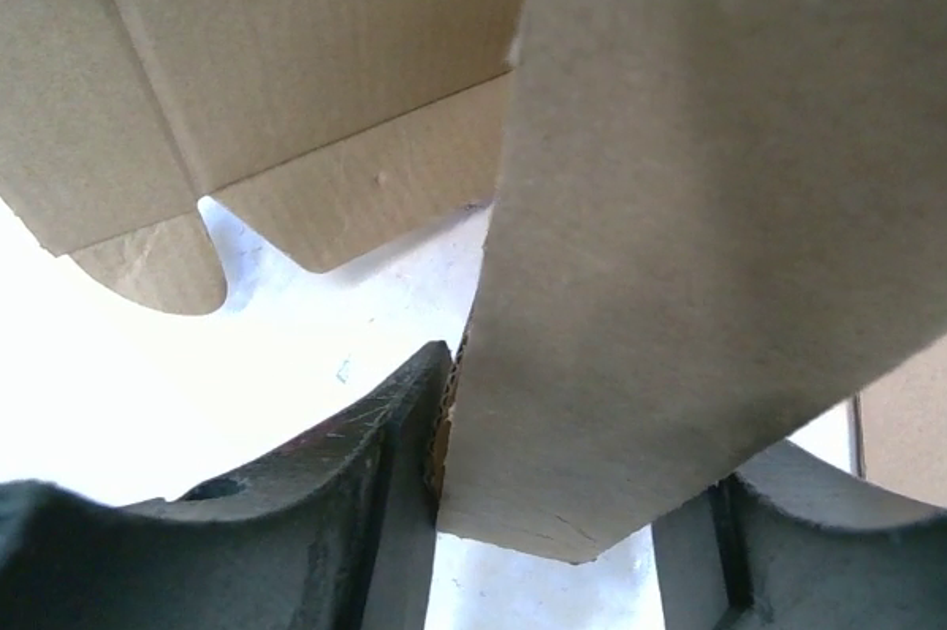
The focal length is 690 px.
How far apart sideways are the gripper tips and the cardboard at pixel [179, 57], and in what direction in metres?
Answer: left by 0.061 meters
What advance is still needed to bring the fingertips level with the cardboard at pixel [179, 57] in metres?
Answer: 0.021 meters
